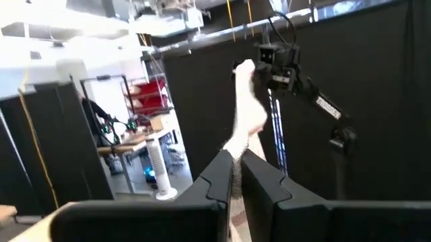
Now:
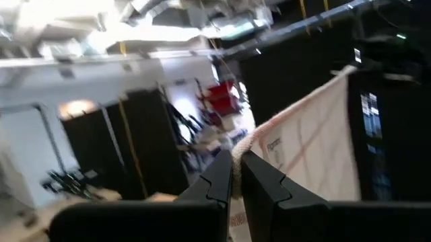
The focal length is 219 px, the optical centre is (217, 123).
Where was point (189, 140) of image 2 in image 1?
[113, 141]
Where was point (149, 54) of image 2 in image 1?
[65, 42]
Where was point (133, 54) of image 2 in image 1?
[42, 40]
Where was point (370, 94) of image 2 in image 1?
[276, 100]
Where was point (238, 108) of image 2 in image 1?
[168, 108]
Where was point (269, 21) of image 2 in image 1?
[200, 24]
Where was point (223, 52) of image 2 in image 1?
[153, 49]
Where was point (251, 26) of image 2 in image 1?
[183, 27]
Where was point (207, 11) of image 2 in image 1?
[135, 3]
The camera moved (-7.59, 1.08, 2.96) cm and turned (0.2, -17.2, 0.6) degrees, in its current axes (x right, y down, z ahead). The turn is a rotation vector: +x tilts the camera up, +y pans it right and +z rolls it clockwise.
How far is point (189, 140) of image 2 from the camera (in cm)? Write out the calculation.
Same point in image 1: (113, 141)
Lens distortion: small
Corrected for the turn = (113, 141) rotated by (-0.2, 17.2, -0.6) degrees = (186, 141)
Disparity in x = 186 − 189 = -3 px, too small to triangulate
Depth ≈ 390.0 cm
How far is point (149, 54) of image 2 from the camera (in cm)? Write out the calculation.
Same point in image 1: (65, 42)
Lens distortion: small
Corrected for the turn = (65, 42) rotated by (-0.2, 17.2, -0.6) degrees = (147, 55)
Disparity in x = 147 − 149 = -2 px, too small to triangulate
Depth ≈ 422.0 cm
